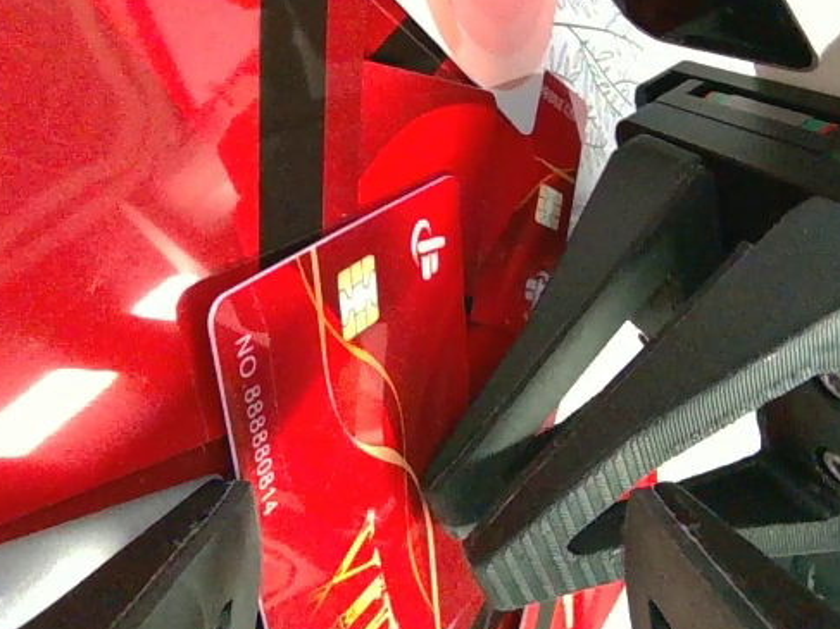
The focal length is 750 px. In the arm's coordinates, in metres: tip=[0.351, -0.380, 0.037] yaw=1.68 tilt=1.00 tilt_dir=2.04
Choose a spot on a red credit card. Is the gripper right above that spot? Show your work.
Red credit card: pixel (363, 429)
Where the gripper would land: (313, 478)
Error right in the picture: about 0.010 m
Error up in the picture: about 0.004 m
Picture right, in the arm's axes = (cos(yaw), sin(yaw)) = (cos(1.68), sin(1.68)) = (-0.109, 0.994)
Picture up, in the arm's axes = (-sin(yaw), cos(yaw)) = (-0.994, -0.109)
Move = error right * picture right + error up * picture up = 0.010 * (-0.109, 0.994) + 0.004 * (-0.994, -0.109) = (-0.005, 0.010) m
Target = tip + move = (0.351, -0.380) + (-0.005, 0.010) = (0.346, -0.370) m
Length of the move = sqrt((-0.005)^2 + 0.010^2) = 0.011 m
Lined up (within 0.02 m)? 0.011 < 0.02, so yes
